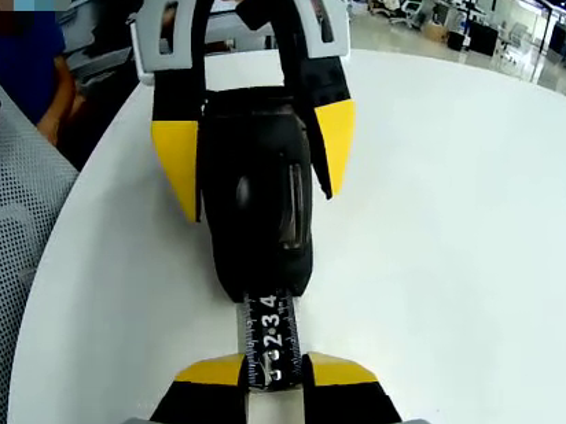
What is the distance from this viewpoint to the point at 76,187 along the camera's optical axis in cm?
20.9

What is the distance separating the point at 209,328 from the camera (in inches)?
5.26

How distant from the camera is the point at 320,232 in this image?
0.17m

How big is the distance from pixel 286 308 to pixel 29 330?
0.17 metres

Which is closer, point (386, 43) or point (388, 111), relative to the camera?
point (388, 111)

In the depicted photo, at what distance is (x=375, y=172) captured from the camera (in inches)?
8.39

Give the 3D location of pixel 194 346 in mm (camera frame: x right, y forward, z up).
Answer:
(-43, 127, -66)

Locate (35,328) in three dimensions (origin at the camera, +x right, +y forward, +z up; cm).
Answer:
(-15.5, 12.2, -7.3)

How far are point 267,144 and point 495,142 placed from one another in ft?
0.95

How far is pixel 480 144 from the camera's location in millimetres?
250

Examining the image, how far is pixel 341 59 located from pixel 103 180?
206mm

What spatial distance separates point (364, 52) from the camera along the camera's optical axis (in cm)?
43.4

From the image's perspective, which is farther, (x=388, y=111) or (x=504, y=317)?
(x=388, y=111)

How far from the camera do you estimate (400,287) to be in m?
0.15

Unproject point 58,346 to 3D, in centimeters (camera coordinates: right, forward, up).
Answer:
(-12.9, 11.7, -7.8)

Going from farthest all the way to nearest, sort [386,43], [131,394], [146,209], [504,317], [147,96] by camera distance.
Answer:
[386,43] → [147,96] → [146,209] → [504,317] → [131,394]

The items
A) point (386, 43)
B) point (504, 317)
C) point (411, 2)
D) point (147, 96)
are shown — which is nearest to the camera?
point (504, 317)

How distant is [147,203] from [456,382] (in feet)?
0.73

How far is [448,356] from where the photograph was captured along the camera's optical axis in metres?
0.12

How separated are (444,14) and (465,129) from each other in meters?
4.61

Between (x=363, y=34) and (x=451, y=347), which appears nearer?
(x=451, y=347)

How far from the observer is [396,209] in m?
0.19

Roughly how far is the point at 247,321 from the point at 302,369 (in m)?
0.04
